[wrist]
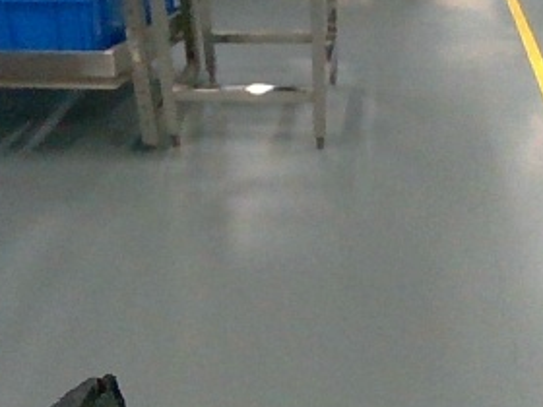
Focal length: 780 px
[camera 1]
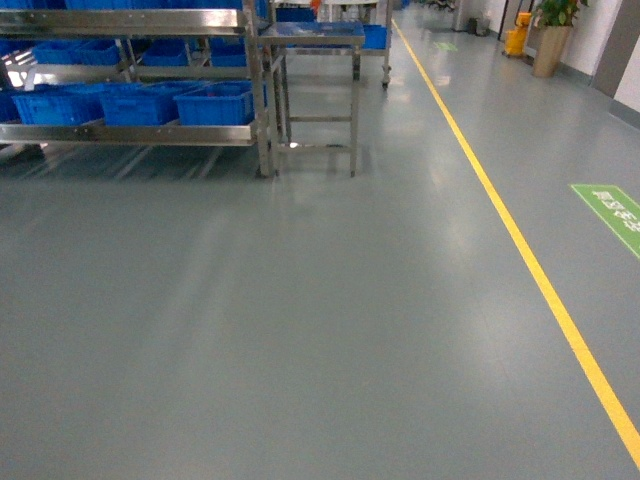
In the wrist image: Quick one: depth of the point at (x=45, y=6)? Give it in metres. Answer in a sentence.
The range from the camera to the point at (x=45, y=6) is 2.22 metres.
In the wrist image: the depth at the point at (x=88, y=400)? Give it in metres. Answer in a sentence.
Measured from the camera, the point at (x=88, y=400) is 0.09 metres away.
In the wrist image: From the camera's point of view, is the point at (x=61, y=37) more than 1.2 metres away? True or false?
true
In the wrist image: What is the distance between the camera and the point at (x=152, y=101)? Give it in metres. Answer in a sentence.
Seen from the camera, the point at (x=152, y=101) lies at a depth of 2.45 metres.
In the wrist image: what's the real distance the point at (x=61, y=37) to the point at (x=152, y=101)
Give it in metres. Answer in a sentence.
The segment joining the point at (x=61, y=37) and the point at (x=152, y=101) has a length of 0.33 metres.
